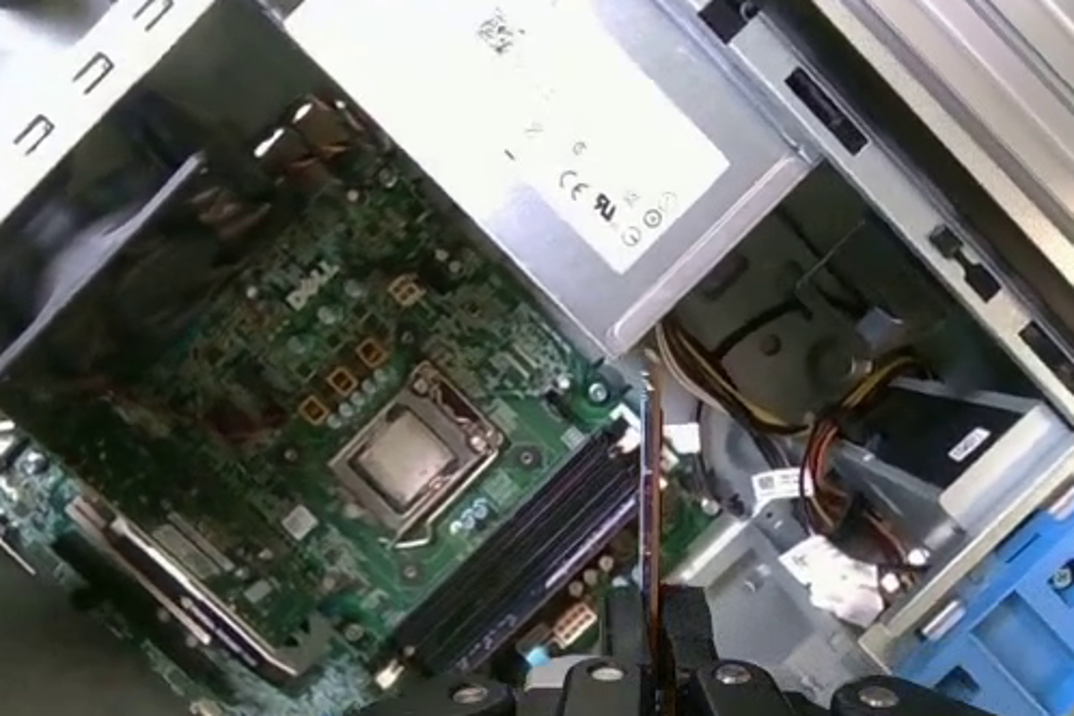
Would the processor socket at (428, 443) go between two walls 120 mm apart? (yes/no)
yes
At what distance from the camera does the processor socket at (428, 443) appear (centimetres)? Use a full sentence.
The range from the camera to the processor socket at (428, 443) is 38.1 cm.
